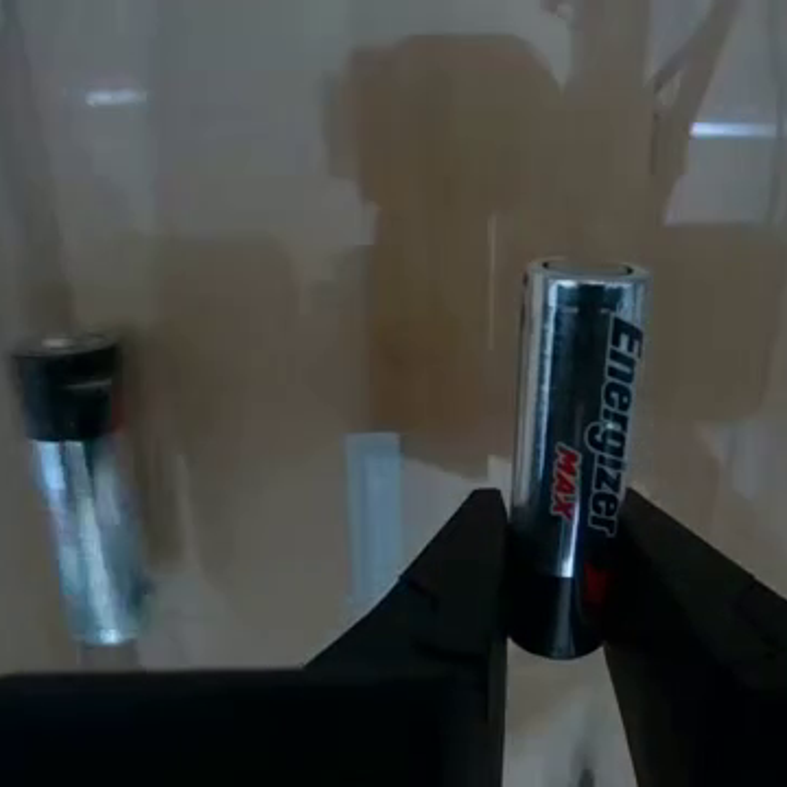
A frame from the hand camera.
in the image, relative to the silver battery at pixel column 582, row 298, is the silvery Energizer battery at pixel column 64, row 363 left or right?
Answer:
left
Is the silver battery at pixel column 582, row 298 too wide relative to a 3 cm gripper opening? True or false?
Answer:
False.
